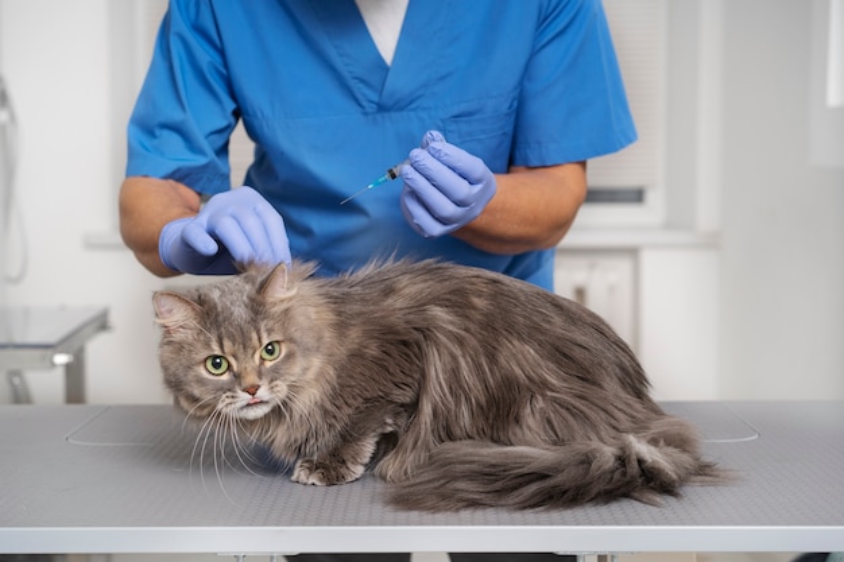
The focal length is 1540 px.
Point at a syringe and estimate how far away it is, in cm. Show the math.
Position in the image: (379, 181)
Edge pixels: (340, 204), (409, 162)
Apparent size = sqrt((409 - 340)^2 + (204 - 162)^2) = 81 px
Actual size: about 6.9 cm
Depth = focal length * actual size / apparent size = 1540 * 6.9 / 81 = 131.2 cm
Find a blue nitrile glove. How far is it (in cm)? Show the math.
Position in the image: (225, 235)
Edge pixels: (158, 250), (283, 223)
Apparent size = sqrt((283 - 158)^2 + (250 - 223)^2) = 128 px
Actual size: about 10.6 cm
Depth = focal length * actual size / apparent size = 1540 * 10.6 / 128 = 127.5 cm
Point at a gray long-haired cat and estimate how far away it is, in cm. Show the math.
Position in the image: (425, 387)
Edge pixels: (158, 318), (716, 468)
Apparent size = sqrt((716 - 158)^2 + (468 - 318)^2) = 578 px
Actual size: about 44.5 cm
Depth = focal length * actual size / apparent size = 1540 * 44.5 / 578 = 118.6 cm
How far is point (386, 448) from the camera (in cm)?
121.0
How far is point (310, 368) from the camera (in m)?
1.174
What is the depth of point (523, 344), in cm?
120.6
